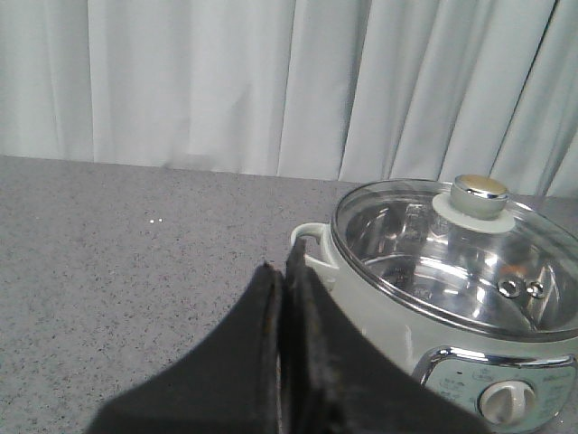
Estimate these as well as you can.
Question: At what distance from the camera does pixel <461, 108> appear (centimeters)? Tell me briefly.
Answer: Looks like 77.6 cm.

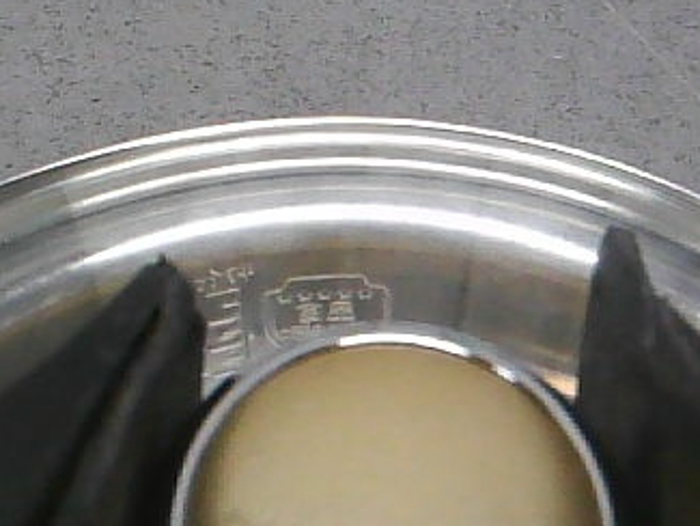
Question: At what distance from the camera does pixel <640, 382> appear (centimeters)? Tell me briefly.
Answer: Looks like 10.4 cm.

